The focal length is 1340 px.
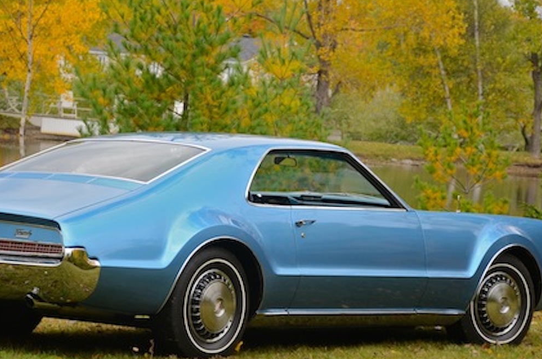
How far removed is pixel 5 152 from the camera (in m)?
49.3

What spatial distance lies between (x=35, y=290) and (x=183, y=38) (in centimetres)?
905

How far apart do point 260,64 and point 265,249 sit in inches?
430

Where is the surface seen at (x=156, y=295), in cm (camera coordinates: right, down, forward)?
(-65, 66, 759)

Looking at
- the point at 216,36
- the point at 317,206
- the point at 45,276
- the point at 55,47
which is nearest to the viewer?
the point at 45,276

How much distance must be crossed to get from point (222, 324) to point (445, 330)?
2906 millimetres

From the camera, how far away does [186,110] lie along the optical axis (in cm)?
1644

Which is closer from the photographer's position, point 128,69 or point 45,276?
point 45,276

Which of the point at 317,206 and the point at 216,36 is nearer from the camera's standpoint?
the point at 317,206

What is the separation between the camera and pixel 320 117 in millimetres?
20315

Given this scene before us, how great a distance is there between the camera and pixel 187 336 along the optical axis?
784 cm

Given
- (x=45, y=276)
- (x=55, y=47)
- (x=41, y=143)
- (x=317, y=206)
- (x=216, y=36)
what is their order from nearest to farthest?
(x=45, y=276)
(x=317, y=206)
(x=216, y=36)
(x=55, y=47)
(x=41, y=143)

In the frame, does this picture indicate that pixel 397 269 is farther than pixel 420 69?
No

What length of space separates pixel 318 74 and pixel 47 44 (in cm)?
1450

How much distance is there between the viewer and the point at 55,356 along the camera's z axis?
25.3 ft

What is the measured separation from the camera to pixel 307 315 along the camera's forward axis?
8619 mm

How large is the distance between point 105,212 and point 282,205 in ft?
4.79

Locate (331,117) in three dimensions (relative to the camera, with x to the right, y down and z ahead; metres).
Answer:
(2.81, -2.87, 62.37)

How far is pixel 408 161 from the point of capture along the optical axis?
201 feet

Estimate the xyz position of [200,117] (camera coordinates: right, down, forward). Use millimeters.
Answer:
(-838, -737, 15941)

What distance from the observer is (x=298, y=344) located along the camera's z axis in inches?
367

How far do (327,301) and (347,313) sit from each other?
0.25 metres

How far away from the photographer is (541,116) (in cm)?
6784
